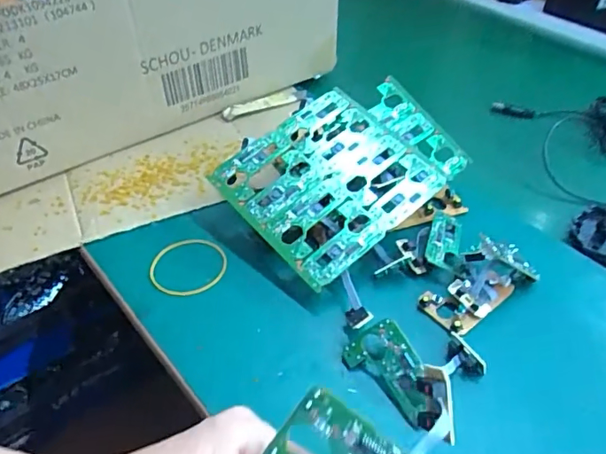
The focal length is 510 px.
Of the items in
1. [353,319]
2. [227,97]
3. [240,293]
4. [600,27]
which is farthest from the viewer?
[600,27]

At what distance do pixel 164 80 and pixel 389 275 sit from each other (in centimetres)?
28.1

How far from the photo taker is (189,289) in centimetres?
37.6

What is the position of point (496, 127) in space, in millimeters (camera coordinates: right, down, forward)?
(224, -115, 587)

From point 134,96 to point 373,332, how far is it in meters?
0.310

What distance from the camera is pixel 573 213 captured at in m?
0.445

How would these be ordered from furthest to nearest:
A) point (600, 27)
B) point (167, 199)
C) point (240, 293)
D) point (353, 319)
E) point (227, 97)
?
point (600, 27)
point (227, 97)
point (167, 199)
point (240, 293)
point (353, 319)

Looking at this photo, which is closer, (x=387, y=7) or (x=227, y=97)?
(x=227, y=97)

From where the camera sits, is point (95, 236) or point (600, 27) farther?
point (600, 27)

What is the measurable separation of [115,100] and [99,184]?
0.077 metres

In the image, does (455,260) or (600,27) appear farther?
(600,27)

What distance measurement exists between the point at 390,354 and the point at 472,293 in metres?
0.086

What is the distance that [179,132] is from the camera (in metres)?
0.511

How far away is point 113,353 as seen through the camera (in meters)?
0.574

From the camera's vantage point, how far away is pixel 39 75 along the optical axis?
1.337 feet

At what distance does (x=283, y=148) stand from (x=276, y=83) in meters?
0.173

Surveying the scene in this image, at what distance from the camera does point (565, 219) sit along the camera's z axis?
44.1 cm

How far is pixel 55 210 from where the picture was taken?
43.4 centimetres

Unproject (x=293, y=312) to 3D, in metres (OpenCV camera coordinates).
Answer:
(-0.007, 0.061, 0.364)

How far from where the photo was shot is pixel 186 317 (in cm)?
36.3

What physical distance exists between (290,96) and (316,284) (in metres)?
0.278

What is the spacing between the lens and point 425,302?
0.363m

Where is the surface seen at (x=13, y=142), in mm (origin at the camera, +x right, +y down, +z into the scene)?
(-243, -71, 425)
